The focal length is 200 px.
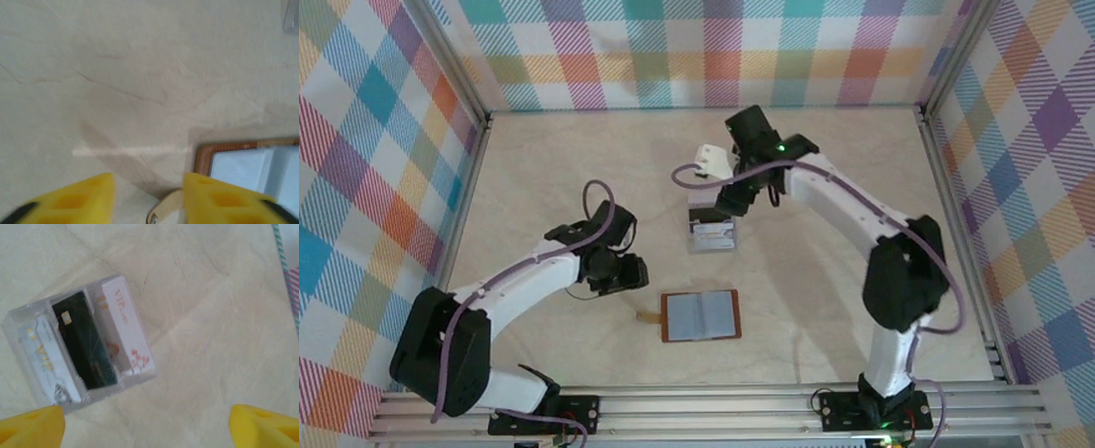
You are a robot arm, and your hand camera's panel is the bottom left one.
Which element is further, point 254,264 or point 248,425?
point 254,264

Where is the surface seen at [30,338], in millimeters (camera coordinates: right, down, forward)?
(-106, 2, 176)

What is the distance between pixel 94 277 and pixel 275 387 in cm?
33.7

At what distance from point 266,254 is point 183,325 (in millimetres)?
203

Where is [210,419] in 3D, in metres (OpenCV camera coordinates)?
(0.089, 0.122, 0.293)

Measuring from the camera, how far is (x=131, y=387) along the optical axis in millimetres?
249

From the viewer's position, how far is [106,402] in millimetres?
237

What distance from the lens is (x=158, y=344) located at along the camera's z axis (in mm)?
264

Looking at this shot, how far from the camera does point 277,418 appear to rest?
7.5 centimetres

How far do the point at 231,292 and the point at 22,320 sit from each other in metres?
0.279

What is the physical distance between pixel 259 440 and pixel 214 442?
26.1cm

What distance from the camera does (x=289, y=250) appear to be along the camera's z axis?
1.174 ft

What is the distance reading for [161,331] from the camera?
0.266 m

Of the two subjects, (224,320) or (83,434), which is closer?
(83,434)

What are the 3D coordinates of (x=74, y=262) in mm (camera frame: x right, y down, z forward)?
(-85, -84, 227)

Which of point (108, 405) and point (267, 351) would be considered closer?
point (108, 405)

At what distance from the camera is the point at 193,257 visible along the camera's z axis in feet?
0.942

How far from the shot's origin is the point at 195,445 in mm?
283

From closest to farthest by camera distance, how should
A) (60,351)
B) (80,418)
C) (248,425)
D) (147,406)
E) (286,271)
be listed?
(248,425)
(60,351)
(80,418)
(147,406)
(286,271)

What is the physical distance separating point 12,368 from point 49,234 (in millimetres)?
150

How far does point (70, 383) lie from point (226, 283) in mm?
259

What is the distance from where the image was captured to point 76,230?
0.229 metres

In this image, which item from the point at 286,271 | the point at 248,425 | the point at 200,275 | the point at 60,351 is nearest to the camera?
the point at 248,425
